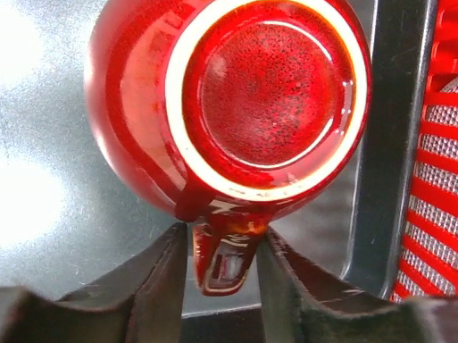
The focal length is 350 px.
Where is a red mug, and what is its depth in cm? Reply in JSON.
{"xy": [228, 78], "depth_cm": 9.1}
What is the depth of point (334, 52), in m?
0.09
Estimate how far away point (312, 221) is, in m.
0.20
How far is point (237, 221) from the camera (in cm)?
11.2
